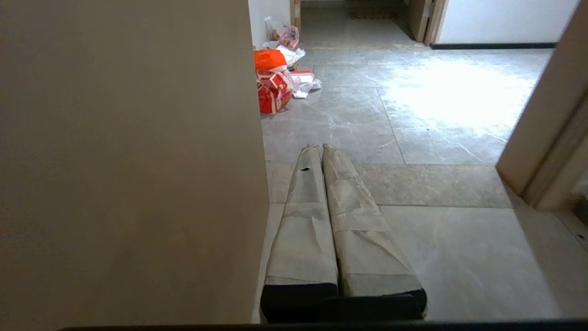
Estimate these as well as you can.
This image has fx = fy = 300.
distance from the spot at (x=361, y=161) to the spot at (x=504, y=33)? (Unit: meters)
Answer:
2.04
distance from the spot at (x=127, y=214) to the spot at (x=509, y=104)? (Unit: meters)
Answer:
2.01
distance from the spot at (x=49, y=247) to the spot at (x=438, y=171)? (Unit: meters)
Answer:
1.29
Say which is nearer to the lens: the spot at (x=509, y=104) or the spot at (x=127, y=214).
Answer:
spot at (x=127, y=214)
